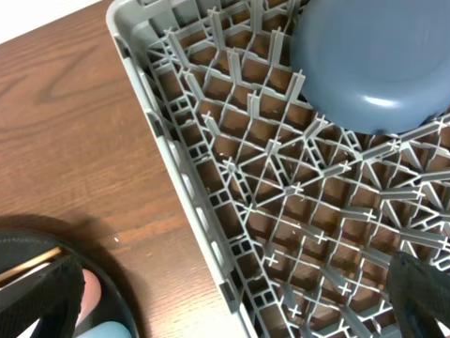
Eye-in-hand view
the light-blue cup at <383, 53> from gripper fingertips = 302 mm
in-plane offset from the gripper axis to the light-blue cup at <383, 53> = 152 mm to the right / 50 mm up
